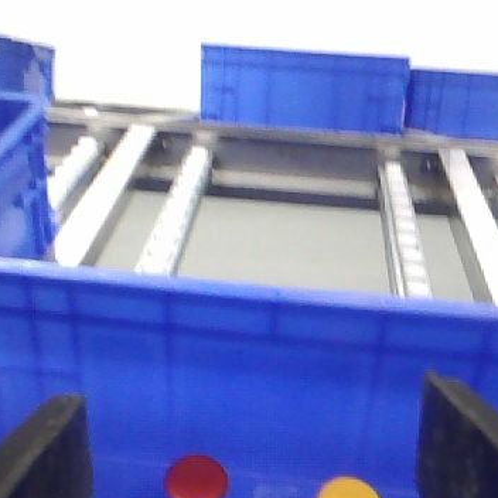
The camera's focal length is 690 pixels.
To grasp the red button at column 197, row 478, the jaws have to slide left.
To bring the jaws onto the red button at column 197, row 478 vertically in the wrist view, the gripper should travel 0.213 m down.
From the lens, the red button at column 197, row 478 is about 0.429 m away.
